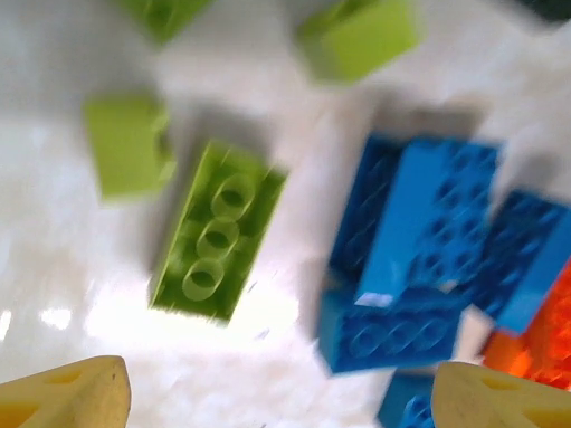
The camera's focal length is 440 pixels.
(1) Fingertips to the blue bricks at x=420, y=239, what's the distance (millimetres)? A rough figure will do.
Solution: 112 mm
(2) Is the long green brick at x=217, y=230 to your left, gripper-wise? (Y/N)
Solution: Y
(3) What's the along-axis gap between the gripper tips and the long green brick at x=217, y=230 (millimetres)? A rough figure will do.
Solution: 73 mm
